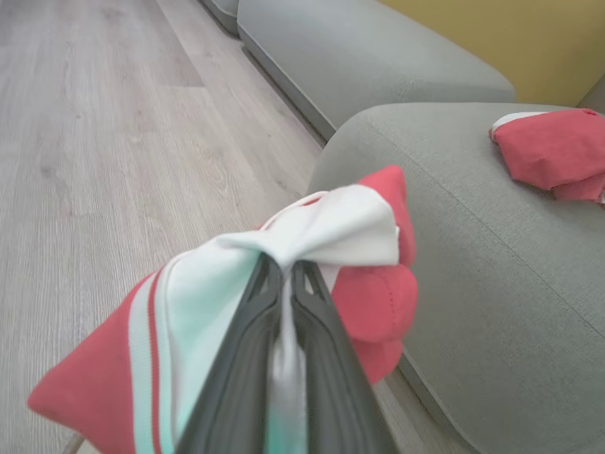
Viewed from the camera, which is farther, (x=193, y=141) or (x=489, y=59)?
(x=489, y=59)

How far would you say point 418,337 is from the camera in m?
0.450

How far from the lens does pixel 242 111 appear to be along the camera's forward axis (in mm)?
1099

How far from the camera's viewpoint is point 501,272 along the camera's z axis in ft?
1.185

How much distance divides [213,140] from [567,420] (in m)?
0.946

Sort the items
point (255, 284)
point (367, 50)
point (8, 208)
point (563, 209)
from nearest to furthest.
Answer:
1. point (255, 284)
2. point (563, 209)
3. point (8, 208)
4. point (367, 50)

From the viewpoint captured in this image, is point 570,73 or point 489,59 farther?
point 489,59

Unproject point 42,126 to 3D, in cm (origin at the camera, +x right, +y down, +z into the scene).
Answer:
(-69.9, -27.0, 78.3)

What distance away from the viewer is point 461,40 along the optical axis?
1.148m

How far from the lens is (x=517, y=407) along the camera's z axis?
0.356 m

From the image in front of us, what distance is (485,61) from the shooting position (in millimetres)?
1076

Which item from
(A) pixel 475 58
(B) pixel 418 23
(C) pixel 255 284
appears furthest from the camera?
(B) pixel 418 23

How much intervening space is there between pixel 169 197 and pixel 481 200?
0.640m

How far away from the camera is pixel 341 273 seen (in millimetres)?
110

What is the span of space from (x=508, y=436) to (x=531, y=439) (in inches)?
0.98

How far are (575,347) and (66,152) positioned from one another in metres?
1.021

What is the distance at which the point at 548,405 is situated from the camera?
1.095 ft

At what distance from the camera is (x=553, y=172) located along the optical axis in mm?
364

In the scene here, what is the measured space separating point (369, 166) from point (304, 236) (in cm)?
42.0

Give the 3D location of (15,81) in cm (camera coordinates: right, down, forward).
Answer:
(-89.3, -45.1, 88.5)

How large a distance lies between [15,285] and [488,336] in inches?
28.55

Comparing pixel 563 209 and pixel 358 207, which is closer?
pixel 358 207

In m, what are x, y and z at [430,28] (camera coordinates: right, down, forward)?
(0.533, -0.829, 1.255)
